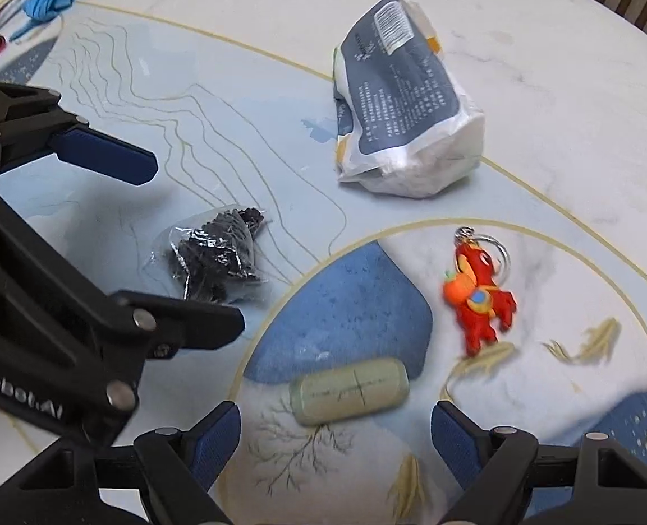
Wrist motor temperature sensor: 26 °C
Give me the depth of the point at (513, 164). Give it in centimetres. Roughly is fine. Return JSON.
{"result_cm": 23}

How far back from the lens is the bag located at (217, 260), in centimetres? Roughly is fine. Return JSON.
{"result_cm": 18}

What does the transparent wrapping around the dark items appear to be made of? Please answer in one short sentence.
The transparent wrapping appears to be made of thin plastic.

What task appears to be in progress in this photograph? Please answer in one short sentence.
A gripper with open jaws appears to be positioned to pick up an object from the table.

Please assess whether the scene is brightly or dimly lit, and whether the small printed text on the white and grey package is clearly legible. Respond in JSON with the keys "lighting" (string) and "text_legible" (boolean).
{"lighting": "bright", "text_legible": false}

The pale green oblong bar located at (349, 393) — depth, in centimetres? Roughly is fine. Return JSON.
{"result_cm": 17}

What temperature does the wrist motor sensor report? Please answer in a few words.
26 °C

